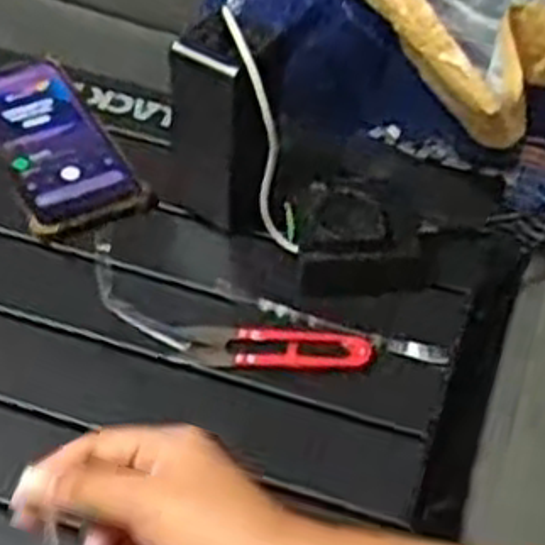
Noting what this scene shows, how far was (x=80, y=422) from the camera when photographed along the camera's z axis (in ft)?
2.036

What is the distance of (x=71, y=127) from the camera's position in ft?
2.462

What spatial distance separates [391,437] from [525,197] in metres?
0.250

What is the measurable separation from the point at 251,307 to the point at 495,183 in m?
0.219

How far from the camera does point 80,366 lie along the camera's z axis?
2.120 feet

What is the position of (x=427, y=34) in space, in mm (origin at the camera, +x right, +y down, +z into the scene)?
(91, -140, 645)

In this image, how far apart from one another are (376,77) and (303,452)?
264 mm

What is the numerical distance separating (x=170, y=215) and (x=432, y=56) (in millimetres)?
204

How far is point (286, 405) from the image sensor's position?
0.630 meters

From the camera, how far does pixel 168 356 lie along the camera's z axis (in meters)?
0.650

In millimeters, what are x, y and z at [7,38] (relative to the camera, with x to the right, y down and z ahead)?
(-303, -269, 1280)

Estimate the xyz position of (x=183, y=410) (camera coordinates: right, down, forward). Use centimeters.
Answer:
(-5.0, 7.8, 62.3)

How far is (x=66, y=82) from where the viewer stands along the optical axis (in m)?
0.800

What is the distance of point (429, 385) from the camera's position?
2.114ft

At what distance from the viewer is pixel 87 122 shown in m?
0.759

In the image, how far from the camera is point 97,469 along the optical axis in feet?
1.526

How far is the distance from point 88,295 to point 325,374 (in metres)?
0.155
